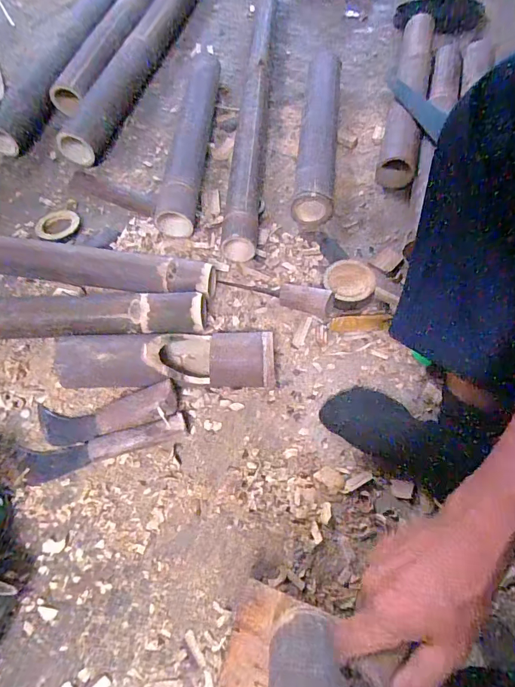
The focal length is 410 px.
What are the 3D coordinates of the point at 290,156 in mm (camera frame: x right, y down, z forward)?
(71, -397, 872)

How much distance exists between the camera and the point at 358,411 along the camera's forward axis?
0.590 meters

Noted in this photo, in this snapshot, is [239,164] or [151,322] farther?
[239,164]

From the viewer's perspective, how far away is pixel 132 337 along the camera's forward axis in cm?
59.4

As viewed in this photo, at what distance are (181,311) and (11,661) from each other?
1.491ft

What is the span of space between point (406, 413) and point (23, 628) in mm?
543

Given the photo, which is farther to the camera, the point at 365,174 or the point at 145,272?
the point at 365,174

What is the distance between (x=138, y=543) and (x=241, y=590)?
0.138 meters

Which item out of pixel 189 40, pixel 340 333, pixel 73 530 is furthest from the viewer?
pixel 189 40

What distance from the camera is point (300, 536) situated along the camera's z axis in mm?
513

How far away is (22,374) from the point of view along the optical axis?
1.988 feet

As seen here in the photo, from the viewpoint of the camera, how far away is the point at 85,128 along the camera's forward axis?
0.827 meters

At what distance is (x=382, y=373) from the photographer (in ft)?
2.052

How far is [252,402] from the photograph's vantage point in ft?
1.985

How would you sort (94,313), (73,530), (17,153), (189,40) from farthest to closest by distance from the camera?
(189,40)
(17,153)
(94,313)
(73,530)

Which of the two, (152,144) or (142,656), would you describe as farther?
(152,144)

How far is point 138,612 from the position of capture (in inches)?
18.88

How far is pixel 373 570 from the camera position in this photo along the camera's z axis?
326 mm

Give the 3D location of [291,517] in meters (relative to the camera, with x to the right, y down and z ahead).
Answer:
(0.044, 0.220, 0.519)

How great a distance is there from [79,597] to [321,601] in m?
0.286

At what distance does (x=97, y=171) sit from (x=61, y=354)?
0.430 metres

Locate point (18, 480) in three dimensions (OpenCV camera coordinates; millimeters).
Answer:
(-311, 178, 534)

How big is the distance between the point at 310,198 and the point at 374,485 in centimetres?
48.1
